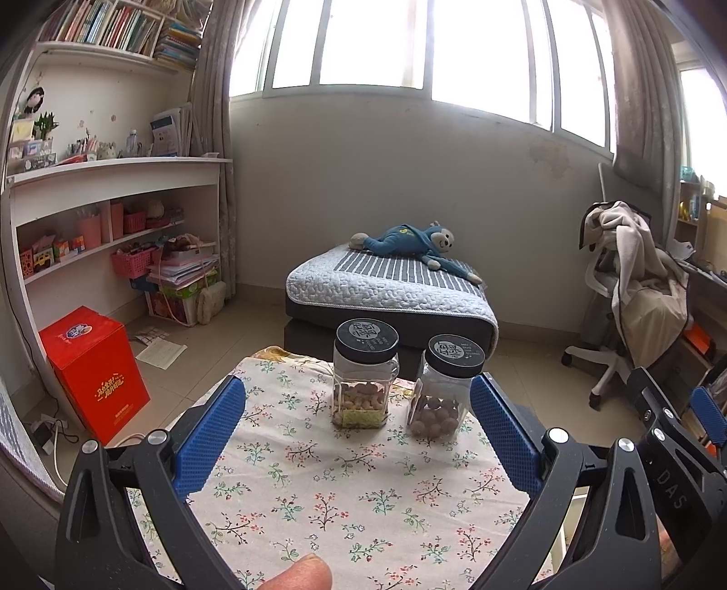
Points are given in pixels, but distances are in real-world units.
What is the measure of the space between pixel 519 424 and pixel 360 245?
93.1 centimetres

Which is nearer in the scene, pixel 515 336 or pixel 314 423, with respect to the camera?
pixel 314 423

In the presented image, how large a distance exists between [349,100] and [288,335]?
1017 mm

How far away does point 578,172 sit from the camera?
3.028ft

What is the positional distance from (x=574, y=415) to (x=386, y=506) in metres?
0.93

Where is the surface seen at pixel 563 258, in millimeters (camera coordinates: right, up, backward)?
(1009, 205, -1098)

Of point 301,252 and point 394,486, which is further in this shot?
point 301,252

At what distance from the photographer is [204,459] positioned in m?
0.07

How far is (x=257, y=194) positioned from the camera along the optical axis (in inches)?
48.13

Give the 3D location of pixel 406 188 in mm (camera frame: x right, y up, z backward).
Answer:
(208, 479, -1121)

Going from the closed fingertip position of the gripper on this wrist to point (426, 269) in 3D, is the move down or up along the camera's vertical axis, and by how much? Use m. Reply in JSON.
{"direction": "up", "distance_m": 0.133}

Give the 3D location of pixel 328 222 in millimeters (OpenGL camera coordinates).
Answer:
(-132, 354, -1229)

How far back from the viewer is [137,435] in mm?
540

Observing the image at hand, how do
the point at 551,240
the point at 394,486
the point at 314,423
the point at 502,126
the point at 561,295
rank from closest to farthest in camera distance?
the point at 394,486 → the point at 314,423 → the point at 502,126 → the point at 551,240 → the point at 561,295

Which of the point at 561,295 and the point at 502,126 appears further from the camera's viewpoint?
the point at 561,295

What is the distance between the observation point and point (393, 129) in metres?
1.03

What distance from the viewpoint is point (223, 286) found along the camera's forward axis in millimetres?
1249

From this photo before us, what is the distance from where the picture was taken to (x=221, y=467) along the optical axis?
1.059ft

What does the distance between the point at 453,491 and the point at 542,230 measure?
1204 millimetres

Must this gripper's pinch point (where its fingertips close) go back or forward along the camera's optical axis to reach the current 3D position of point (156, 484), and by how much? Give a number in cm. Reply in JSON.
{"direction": "back", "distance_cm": 8.9}

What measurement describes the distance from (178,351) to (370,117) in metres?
1.26

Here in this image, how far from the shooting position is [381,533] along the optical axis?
0.26m

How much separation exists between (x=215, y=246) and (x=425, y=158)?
3.427ft

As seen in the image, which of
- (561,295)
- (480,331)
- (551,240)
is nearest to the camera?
(480,331)

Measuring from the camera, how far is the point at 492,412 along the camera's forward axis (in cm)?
8.7

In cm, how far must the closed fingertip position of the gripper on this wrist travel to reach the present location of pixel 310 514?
29.1

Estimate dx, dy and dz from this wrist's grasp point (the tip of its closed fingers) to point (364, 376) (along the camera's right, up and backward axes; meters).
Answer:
(0.009, -0.073, -0.256)
